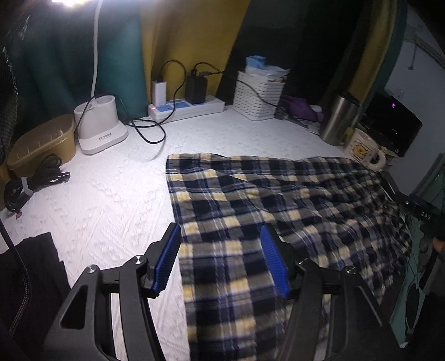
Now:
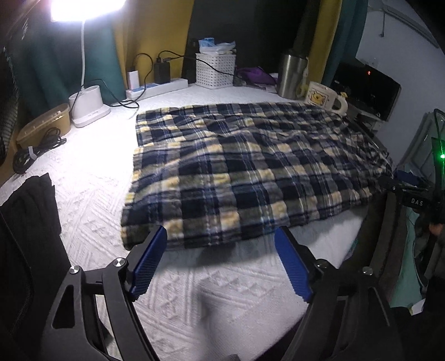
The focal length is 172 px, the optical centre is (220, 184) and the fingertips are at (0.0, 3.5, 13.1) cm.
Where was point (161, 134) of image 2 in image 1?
[207, 210]
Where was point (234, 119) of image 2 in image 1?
[290, 188]
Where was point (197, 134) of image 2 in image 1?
[252, 215]
